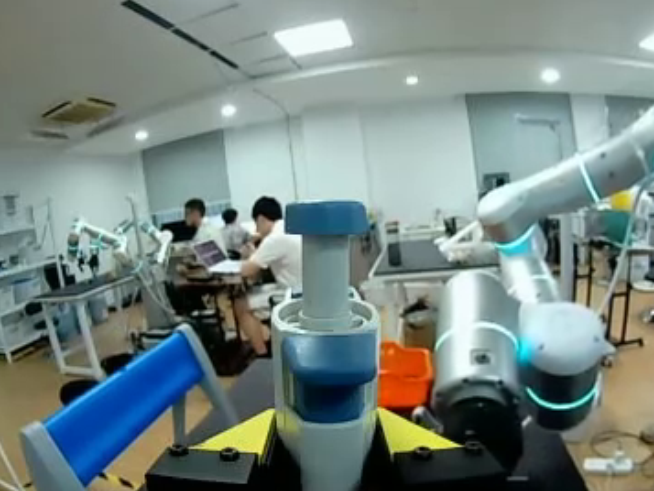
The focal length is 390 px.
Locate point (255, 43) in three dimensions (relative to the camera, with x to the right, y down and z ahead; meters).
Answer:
(-0.616, -1.781, 3.042)

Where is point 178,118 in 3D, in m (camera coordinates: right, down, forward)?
(-1.938, -1.698, 4.675)

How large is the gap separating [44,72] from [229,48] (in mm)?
1636

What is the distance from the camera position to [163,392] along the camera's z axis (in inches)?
15.95

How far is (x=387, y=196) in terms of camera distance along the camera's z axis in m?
5.45

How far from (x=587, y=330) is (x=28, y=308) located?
4.86 metres

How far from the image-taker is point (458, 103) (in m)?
5.14

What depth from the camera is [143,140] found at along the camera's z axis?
5249 mm

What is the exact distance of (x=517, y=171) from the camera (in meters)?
5.12

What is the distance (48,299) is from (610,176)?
11.613 feet

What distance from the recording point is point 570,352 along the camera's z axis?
1.095ft

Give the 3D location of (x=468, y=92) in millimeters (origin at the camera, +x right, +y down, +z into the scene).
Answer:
(2021, -2223, 5049)

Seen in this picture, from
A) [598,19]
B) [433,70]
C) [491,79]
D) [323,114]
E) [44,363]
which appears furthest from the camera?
[323,114]

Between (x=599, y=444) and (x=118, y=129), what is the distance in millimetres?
5380

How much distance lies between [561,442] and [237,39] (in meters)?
3.37

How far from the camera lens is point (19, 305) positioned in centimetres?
330.9

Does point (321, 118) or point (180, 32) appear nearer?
point (180, 32)

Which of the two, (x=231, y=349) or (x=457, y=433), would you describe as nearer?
(x=457, y=433)

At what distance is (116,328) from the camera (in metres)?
4.13

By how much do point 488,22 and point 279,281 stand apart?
288.9cm

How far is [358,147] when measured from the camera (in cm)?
538.9

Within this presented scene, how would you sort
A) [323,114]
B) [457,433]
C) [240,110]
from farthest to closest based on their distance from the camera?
1. [323,114]
2. [240,110]
3. [457,433]

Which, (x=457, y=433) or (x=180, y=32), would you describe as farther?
(x=180, y=32)
